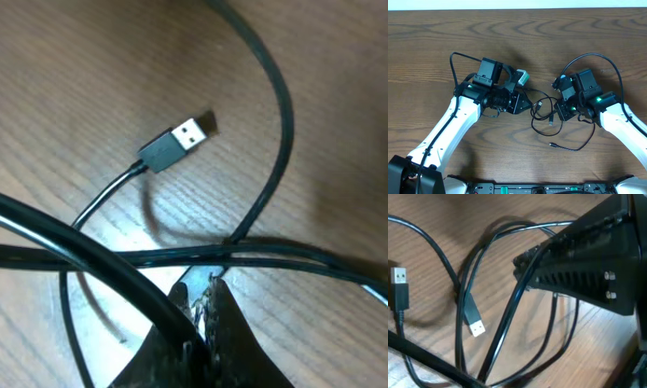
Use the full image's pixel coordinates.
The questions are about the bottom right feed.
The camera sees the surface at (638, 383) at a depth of 40 cm.
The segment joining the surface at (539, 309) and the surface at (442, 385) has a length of 14 cm.
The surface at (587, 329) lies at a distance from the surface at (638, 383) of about 12 cm.
